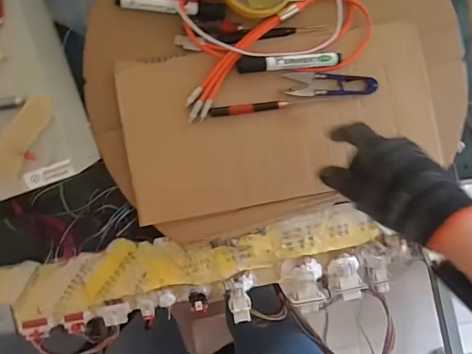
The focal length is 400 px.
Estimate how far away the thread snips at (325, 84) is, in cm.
50.3
